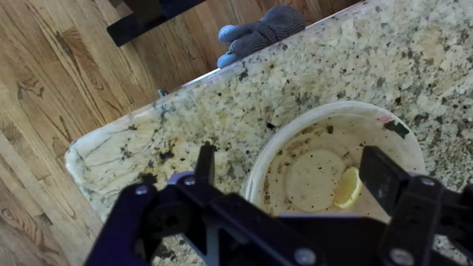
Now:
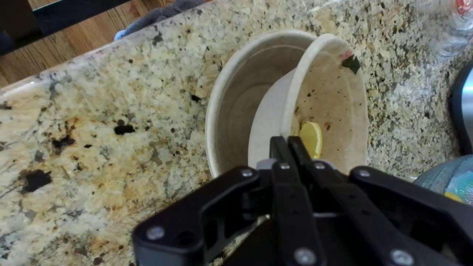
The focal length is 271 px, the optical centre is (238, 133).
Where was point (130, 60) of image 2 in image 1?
[220, 94]
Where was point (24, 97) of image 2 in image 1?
[145, 122]
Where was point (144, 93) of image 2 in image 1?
[227, 120]
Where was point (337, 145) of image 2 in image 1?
hidden
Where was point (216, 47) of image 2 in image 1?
[296, 79]
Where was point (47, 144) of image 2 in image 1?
[156, 155]
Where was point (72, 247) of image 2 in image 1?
hidden
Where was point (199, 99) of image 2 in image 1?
[274, 127]
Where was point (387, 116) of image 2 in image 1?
out of view
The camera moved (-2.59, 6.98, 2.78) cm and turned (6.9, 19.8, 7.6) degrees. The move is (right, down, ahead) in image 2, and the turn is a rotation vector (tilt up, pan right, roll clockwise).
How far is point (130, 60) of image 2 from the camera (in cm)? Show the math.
Match in image 1: (220, 94)
Lens distortion: small
Without the rotation = (220, 94) rotated by (-6.9, -19.8, -7.6) degrees = (117, 135)
Shift in y = 135 - 60 = 75 px
Pixels from centre = 135 - 133 = 2 px
Depth = (focal length × move down - pixels from centre × move ahead) / shift = (271 × 6.98 - 2 × 2.78) / 75 = (1891.58 - 5.56) / 75 = 1886.02 / 75 = 25.1 cm
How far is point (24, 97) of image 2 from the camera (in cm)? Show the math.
Match in image 1: (145, 122)
Lens distortion: small
Without the rotation = (145, 122) rotated by (-6.9, -19.8, -7.6) degrees = (21, 178)
Shift in y = 178 - 97 = 81 px
Pixels from centre = 178 - 133 = 45 px
Depth = (focal length × move down - pixels from centre × move ahead) / shift = (271 × 6.98 - 45 × 2.78) / 81 = (1891.58 - 125.1) / 81 = 1766.48 / 81 = 21.8 cm
